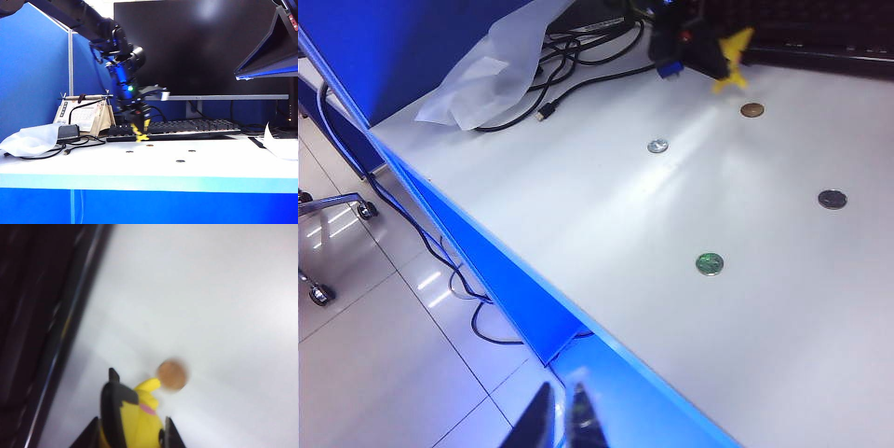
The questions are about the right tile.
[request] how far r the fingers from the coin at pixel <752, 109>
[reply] 36.4 centimeters
